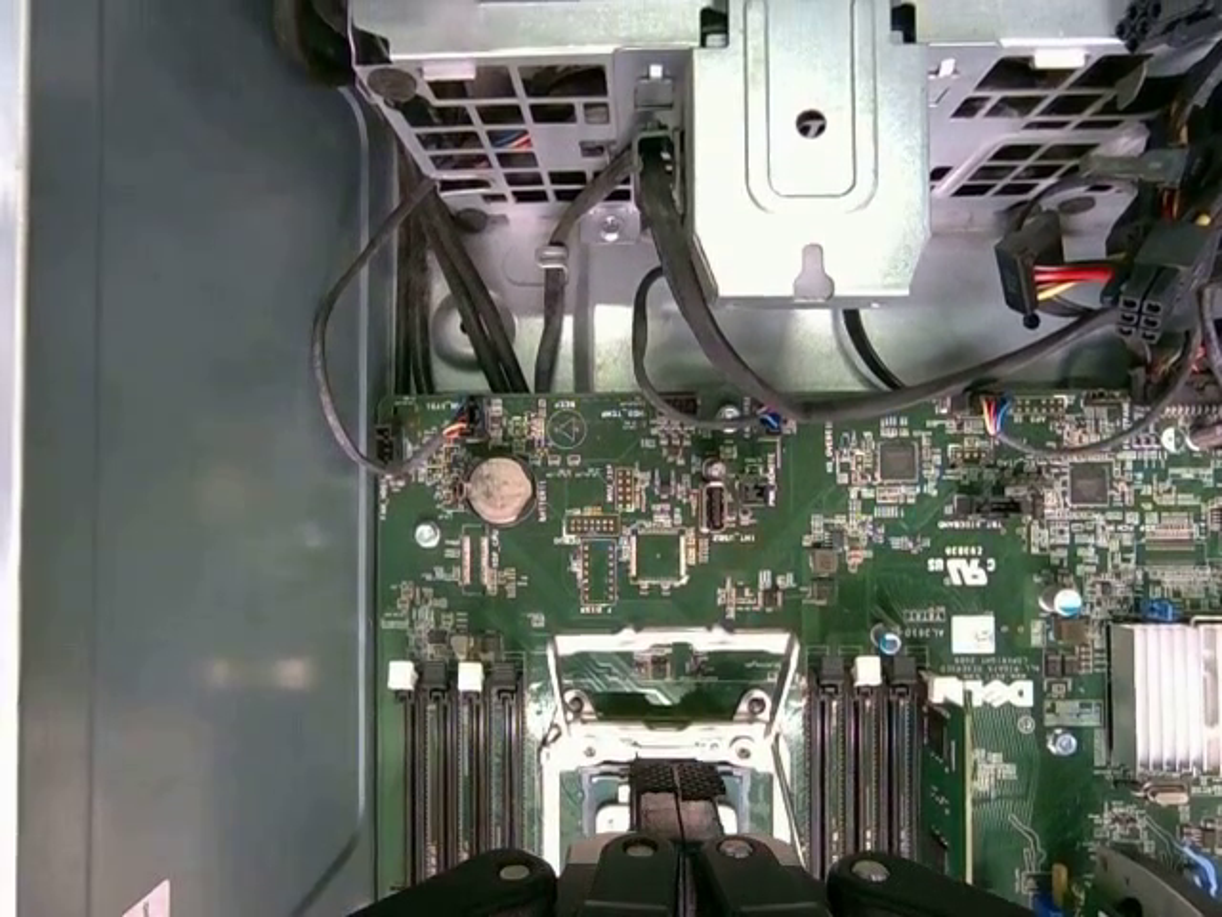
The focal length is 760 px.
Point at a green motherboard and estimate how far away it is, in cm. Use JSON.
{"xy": [898, 600], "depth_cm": 23.2}
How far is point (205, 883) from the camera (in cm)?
14.8
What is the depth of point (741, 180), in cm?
15.4
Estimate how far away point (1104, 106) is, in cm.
18.1
